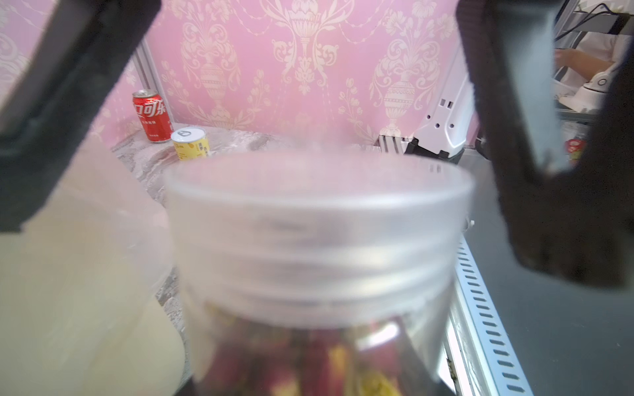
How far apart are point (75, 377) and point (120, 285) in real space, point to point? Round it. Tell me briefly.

4 centimetres

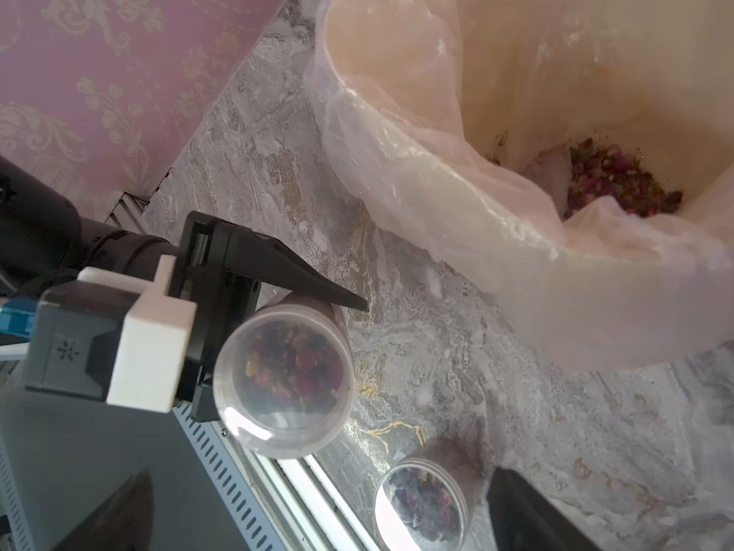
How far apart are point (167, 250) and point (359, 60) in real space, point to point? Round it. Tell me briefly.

15 centimetres

